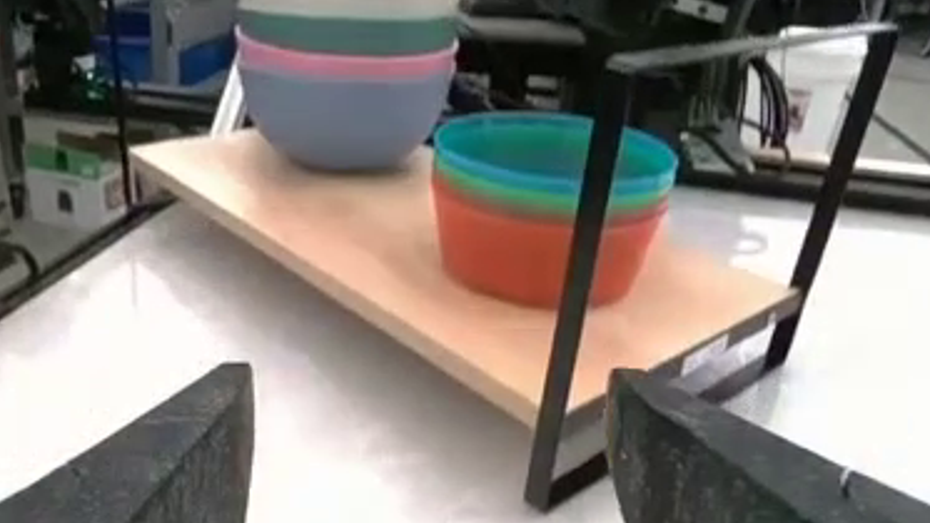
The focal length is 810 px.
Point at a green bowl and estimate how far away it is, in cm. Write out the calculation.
Location: (295, 33)
Edge pixels: (242, 31), (454, 39)
Span in the image = √((454 - 242)² + (39 - 31)²) = 212 px
Physical span ≈ 13.6 cm
Distance from the camera = focal length · physical span / span in the image = 810 · 13.6 / 212 = 52.0 cm
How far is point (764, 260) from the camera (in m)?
0.58
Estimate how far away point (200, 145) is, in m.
0.61
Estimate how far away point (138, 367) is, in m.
0.42
